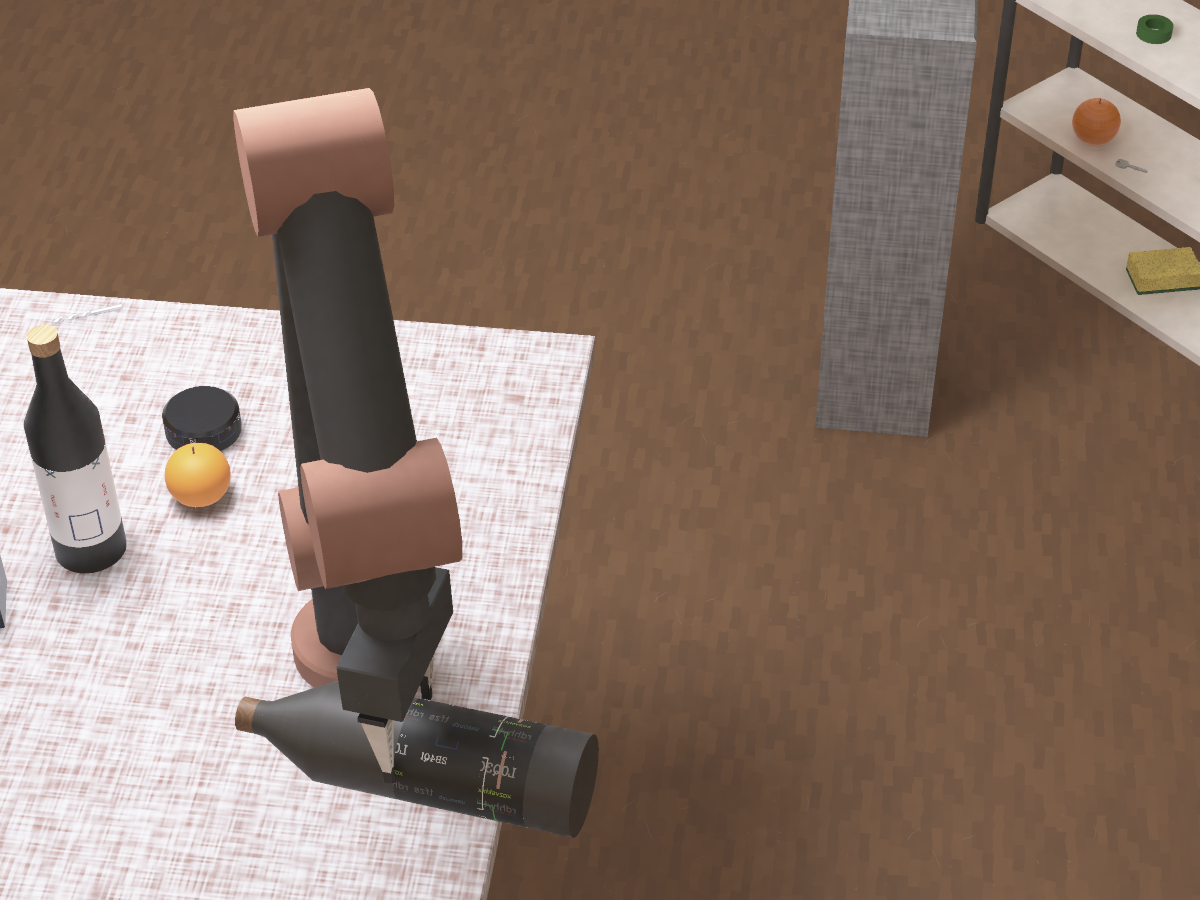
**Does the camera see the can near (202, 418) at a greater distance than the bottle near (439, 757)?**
Yes

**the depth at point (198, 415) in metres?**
Point (198, 415) sits about 2.58 metres away.

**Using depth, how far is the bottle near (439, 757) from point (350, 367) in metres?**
Somewhere around 0.37 metres.

